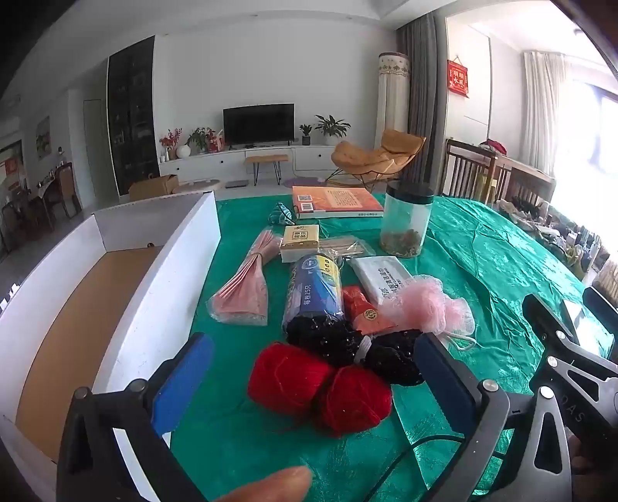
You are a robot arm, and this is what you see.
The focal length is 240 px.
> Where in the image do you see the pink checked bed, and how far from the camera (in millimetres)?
I can't find the pink checked bed in this picture.
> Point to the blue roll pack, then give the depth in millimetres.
<315, 294>, 238 millimetres
